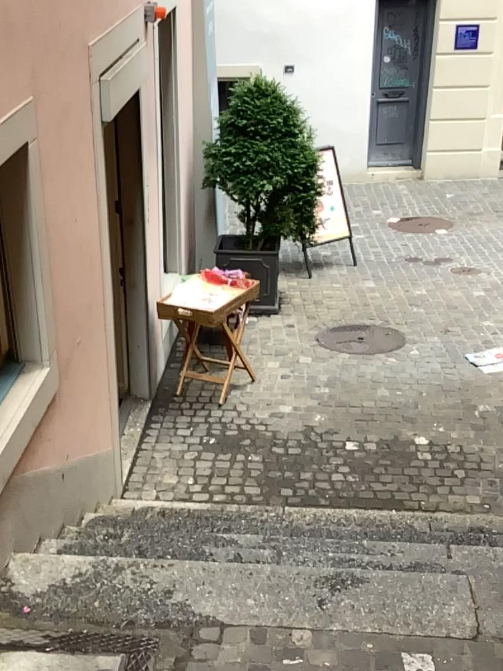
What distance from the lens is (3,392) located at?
12.9 feet

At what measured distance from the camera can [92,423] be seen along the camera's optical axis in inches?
188

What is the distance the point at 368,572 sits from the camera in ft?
13.0

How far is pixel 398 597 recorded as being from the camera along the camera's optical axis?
3.80 meters

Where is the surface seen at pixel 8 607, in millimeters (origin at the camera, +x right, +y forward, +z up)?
(-862, 3712, -965)

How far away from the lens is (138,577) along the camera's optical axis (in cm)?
391

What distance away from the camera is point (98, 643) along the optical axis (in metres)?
3.53

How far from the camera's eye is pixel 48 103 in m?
4.36

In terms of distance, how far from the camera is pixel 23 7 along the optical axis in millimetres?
4012

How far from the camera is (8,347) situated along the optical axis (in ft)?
13.3
